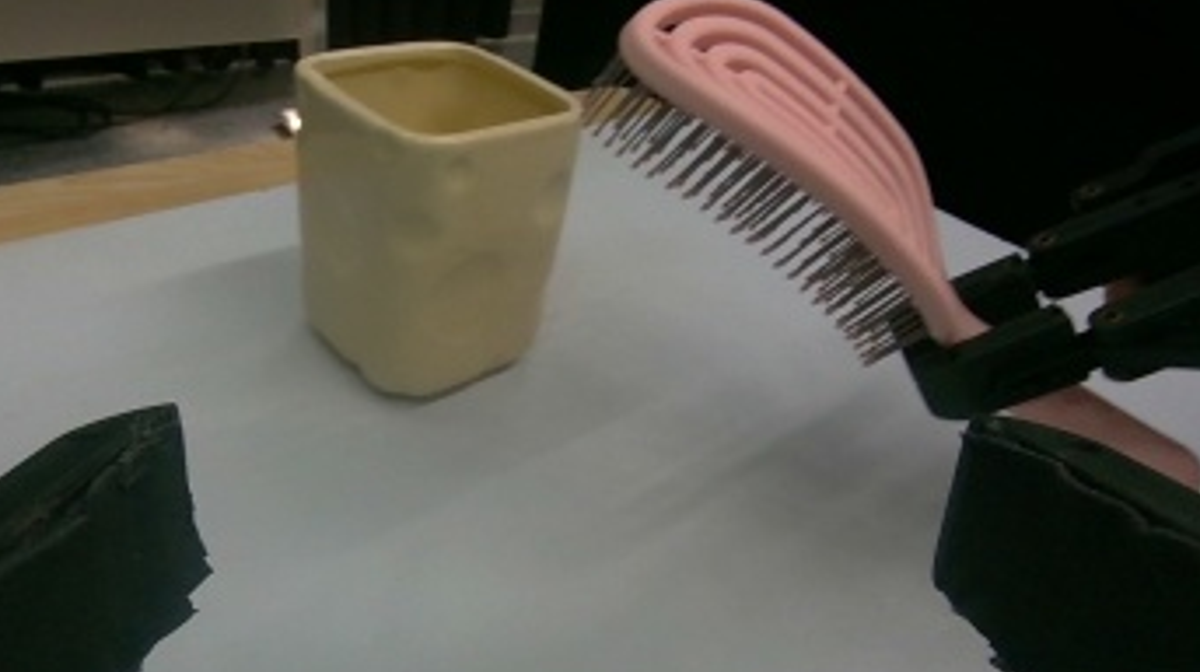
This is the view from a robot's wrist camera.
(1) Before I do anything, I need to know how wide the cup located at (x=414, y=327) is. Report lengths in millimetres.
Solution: 97 millimetres
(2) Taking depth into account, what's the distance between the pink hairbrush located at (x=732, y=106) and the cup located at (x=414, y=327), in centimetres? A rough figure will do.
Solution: 14 centimetres
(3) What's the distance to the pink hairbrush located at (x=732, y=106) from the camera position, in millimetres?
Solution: 170 millimetres
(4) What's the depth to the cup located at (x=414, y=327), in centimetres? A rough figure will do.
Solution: 27 centimetres
